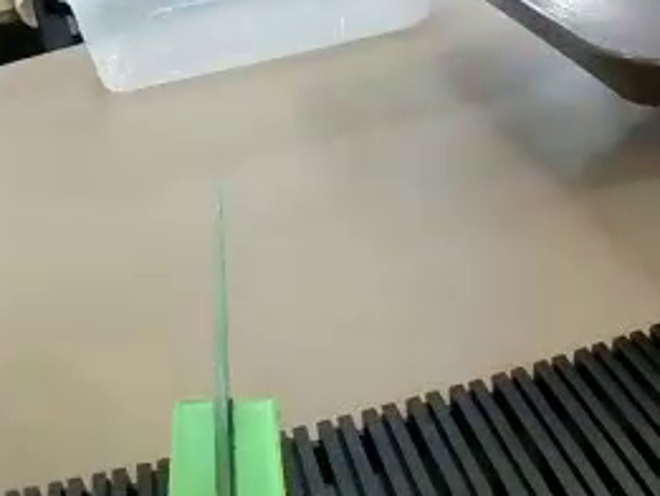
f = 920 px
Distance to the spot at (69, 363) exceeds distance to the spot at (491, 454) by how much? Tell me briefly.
120 millimeters, approximately.
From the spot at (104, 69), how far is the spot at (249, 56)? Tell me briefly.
123 millimeters
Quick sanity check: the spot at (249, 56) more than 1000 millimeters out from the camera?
nope
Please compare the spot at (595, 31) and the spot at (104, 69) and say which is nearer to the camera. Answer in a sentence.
The spot at (595, 31) is closer to the camera.
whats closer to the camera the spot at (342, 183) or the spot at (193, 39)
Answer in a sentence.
The spot at (342, 183) is in front.
